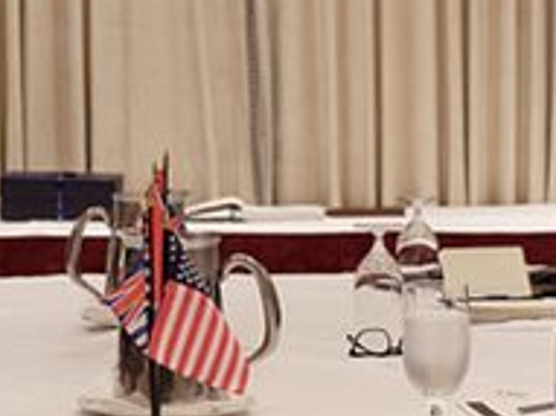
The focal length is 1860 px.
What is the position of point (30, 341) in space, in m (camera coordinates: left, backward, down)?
(0.40, -2.97, 0.21)

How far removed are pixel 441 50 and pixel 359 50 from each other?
0.28 meters

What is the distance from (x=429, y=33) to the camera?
6.06m

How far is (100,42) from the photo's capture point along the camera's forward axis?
19.8ft

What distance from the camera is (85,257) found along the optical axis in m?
5.30

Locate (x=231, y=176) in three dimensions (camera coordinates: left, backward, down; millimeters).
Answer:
(154, -6131, -105)

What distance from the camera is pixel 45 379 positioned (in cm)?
261

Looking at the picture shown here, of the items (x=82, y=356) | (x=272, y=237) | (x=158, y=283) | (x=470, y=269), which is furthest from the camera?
(x=272, y=237)

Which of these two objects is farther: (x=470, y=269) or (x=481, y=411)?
(x=470, y=269)

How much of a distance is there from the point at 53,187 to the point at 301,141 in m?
0.96

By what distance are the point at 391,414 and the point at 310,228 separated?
3073 millimetres

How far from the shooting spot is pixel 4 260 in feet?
17.3

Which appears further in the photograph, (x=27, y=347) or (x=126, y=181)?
(x=126, y=181)

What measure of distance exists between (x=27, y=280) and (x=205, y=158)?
2.26 meters

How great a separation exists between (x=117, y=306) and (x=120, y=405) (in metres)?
0.20

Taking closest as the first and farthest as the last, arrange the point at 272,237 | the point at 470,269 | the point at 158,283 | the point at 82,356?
1. the point at 158,283
2. the point at 82,356
3. the point at 470,269
4. the point at 272,237

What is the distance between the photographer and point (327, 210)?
6107 millimetres

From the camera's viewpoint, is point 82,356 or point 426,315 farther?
point 82,356

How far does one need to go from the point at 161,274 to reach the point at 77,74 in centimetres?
402

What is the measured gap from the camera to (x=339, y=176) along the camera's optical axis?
613 cm

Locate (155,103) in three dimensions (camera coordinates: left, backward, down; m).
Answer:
(0.40, -6.05, -0.34)

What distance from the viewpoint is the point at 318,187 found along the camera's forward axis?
6.16 m

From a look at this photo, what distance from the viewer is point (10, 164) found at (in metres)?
6.04
